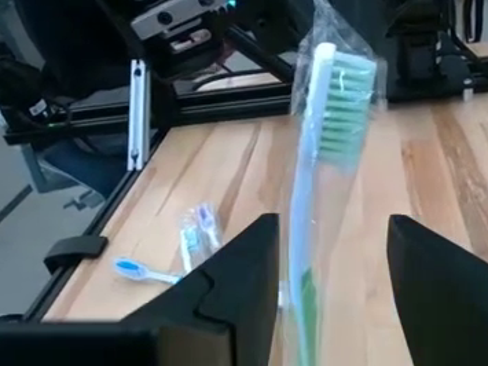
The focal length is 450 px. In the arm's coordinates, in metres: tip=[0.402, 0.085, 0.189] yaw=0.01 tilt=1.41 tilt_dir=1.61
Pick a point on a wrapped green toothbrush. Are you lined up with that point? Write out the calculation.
Wrapped green toothbrush: at (316, 154)
Where the gripper would land if lowered vertically: below the image
Error right in the image ≈ -0.002 m
Error up in the image ≈ 0.016 m
Image right, in the arm's axes = (cos(yaw), sin(yaw)) = (cos(0.01), sin(0.01)) = (1.000, 0.010)
Image up, in the arm's axes = (-sin(yaw), cos(yaw)) = (-0.010, 1.000)
Move = error right × image right + error up × image up = -0.002 × (1.000, 0.010) + 0.016 × (-0.010, 1.000) = (-0.002, 0.016) m
Target = tip + move = (0.402, 0.085) + (-0.002, 0.016) = (0.400, 0.101) m
Distance to move = √((-0.002)² + 0.016²) = 0.016 m
Lined up (within 0.02 m)? 0.016 < 0.02, so yes
